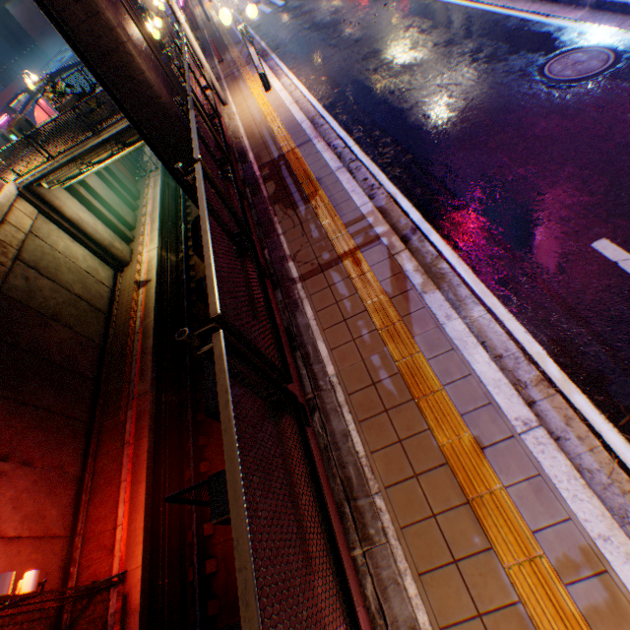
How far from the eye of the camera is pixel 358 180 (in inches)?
248

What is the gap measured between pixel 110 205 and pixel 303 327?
848 inches

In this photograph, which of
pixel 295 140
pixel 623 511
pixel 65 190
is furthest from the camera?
pixel 65 190

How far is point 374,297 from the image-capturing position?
4402 millimetres

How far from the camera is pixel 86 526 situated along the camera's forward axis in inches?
429

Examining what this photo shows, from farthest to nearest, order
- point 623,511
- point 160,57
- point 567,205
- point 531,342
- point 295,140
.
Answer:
point 160,57 > point 295,140 > point 567,205 > point 531,342 > point 623,511

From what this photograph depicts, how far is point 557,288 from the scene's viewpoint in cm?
381

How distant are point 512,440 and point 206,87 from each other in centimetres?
1030

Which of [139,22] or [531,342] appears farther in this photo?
[139,22]

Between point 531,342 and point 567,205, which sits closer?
point 531,342

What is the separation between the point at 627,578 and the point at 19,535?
45.3 ft

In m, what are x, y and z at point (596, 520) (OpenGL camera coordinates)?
(2.24, -1.64, -2.51)

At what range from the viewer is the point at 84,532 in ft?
35.3

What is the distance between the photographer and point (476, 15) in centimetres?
848

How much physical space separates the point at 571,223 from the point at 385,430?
12.2 ft

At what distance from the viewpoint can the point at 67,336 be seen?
45.4 feet

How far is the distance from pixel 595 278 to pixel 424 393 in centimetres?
249

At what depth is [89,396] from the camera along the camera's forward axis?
13.5 metres

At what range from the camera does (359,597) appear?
2.63 metres

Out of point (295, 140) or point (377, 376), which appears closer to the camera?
point (377, 376)

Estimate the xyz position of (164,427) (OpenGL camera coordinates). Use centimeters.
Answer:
(-609, -457, -1278)

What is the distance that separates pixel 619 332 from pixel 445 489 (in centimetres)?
251

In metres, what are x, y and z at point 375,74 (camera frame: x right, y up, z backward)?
(1.67, 6.62, -8.66)
